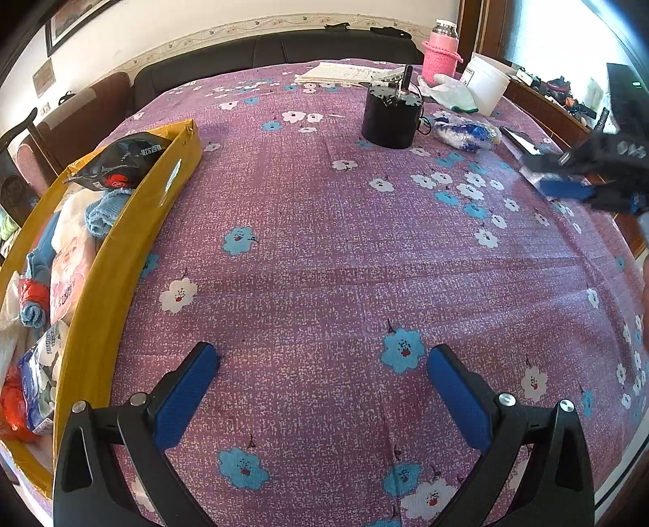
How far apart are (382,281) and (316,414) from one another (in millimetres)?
77

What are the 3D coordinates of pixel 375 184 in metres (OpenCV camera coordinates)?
(0.041, -0.069, 0.183)

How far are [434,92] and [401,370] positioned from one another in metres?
0.426

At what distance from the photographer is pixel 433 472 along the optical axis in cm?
7.8

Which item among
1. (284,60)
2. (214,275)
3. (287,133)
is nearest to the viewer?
(214,275)

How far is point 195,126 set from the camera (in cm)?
18.6

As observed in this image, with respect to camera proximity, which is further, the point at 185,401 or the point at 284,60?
the point at 284,60

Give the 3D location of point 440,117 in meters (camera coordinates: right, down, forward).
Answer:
(0.139, -0.185, 0.230)

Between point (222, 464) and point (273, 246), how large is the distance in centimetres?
12.3

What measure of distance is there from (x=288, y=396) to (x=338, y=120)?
280 mm

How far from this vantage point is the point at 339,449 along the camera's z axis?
8.7 centimetres

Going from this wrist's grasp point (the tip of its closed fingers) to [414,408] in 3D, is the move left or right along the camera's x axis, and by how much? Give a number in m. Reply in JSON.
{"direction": "right", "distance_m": 0.042}

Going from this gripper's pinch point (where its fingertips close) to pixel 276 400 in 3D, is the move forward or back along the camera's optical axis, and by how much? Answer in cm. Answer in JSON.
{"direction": "back", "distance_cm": 3.1}

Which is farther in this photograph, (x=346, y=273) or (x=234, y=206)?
(x=234, y=206)

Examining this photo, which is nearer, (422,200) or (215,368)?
(215,368)

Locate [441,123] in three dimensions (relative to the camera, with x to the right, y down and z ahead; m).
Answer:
(0.137, -0.173, 0.228)

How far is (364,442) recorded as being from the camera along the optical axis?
0.292ft

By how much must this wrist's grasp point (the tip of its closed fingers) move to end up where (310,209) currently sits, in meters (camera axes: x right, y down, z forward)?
(-0.009, -0.078, 0.035)

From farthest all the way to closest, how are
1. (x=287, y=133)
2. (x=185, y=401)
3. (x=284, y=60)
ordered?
(x=284, y=60) > (x=287, y=133) > (x=185, y=401)

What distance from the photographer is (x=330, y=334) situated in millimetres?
118

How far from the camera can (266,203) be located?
0.169 meters

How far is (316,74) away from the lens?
1.287 ft

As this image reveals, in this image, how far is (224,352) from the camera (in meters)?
0.111

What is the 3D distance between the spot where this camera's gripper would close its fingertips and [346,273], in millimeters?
37

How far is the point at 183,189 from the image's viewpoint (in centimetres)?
18.3

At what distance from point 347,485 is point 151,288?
0.153m

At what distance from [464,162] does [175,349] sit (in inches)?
11.56
